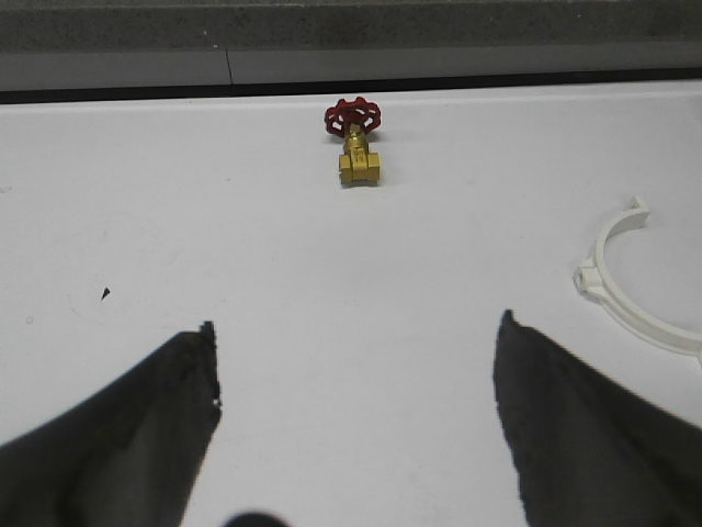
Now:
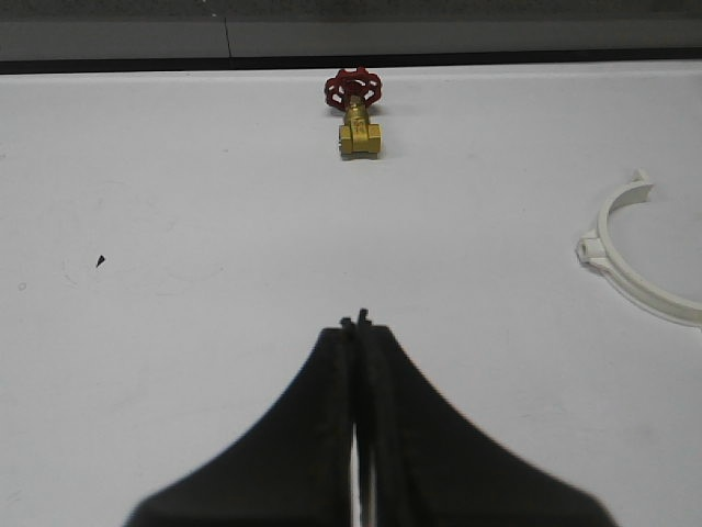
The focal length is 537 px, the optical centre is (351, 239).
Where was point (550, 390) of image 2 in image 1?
hidden
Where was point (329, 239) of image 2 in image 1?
[330, 269]
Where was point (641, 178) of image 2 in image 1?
[638, 205]
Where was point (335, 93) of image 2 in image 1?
[334, 121]
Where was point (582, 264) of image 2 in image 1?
[580, 292]
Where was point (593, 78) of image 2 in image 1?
[591, 101]
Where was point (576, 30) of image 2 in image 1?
[573, 53]
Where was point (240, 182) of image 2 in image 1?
[242, 212]
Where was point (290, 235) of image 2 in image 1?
[291, 265]
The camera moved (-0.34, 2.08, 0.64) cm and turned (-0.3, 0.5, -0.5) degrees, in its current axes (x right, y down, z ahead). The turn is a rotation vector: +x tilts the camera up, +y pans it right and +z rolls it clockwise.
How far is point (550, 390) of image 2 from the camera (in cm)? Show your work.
In image 1: hidden, so can't triangulate
Depth by eye ≈ 33.6 cm
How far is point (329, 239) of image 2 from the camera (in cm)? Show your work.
In image 1: (330, 269)
Lens distortion: small
Corrected for the turn = (330, 269) rotated by (0.3, -0.5, 0.5) degrees = (325, 266)
Disparity in y = 266 - 239 = 27 px
Pixels from centre = 266 - 239 = 27 px
Depth = (focal length · move down - pixels from centre · move ahead) / disparity = (537 · 2.08 - 27 · 0.64) / 27 = (1116.96 - 17.28) / 27 = 1099.68 / 27 = 40.7 cm
